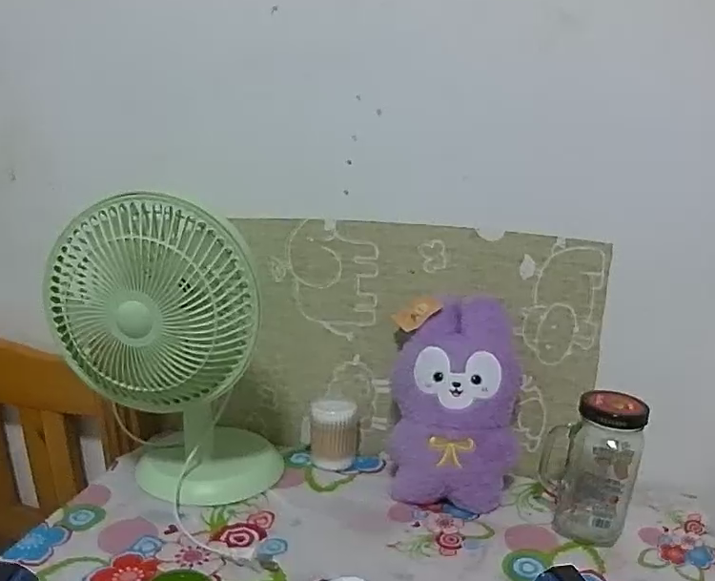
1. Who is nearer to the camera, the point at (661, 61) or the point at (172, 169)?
point at (661, 61)
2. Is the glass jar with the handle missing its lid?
No, its lid is on.
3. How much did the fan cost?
I can't tell the fan's price from a photo.
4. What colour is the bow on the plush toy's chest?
Gold-yellow.
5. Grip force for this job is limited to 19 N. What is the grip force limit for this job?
19 N.
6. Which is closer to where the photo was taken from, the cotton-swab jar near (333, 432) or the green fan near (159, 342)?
green fan
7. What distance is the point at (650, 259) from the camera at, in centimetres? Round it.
61
